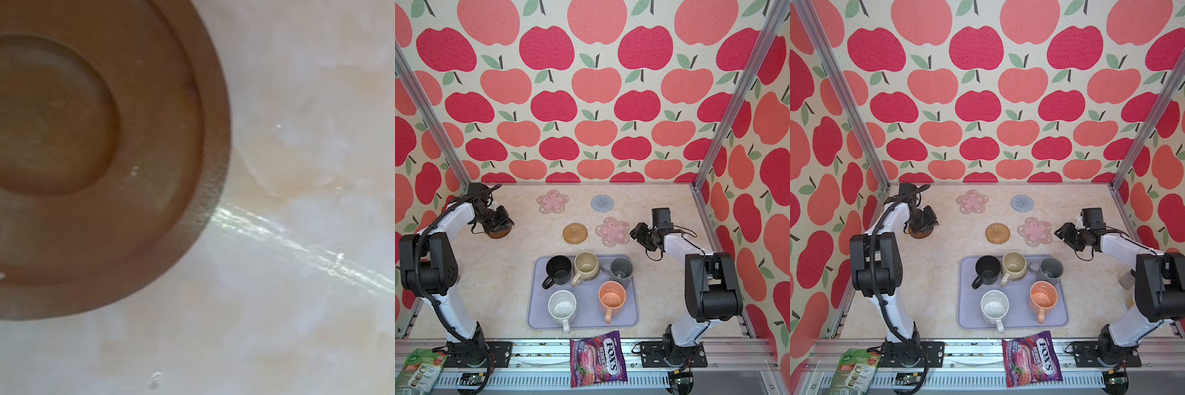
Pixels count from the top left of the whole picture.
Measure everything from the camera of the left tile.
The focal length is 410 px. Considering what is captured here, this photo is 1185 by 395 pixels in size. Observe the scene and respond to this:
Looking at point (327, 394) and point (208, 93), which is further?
point (327, 394)

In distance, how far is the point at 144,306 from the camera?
0.517ft

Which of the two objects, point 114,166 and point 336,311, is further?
point 336,311

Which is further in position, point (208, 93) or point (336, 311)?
point (336, 311)

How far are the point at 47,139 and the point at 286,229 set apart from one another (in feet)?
0.270

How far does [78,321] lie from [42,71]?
0.075 metres

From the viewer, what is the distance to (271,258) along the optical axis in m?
0.161

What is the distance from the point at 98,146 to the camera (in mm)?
142

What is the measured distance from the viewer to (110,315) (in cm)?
15.7

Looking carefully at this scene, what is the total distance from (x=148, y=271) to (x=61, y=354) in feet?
0.135

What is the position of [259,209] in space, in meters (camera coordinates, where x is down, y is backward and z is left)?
(0.005, -0.158, -0.024)

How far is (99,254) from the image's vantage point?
144mm

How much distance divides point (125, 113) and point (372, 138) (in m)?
0.094

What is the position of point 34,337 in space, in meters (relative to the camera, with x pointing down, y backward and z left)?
(0.045, -0.154, 0.051)

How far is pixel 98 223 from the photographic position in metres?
0.142

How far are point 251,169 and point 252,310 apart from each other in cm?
5.3

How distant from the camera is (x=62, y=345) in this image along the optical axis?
155 millimetres

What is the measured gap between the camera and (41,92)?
0.139 meters

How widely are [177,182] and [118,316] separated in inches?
2.00

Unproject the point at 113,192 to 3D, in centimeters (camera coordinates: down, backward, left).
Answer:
(-0.1, -14.2, 2.4)

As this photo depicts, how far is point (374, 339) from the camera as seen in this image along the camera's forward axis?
0.175 meters
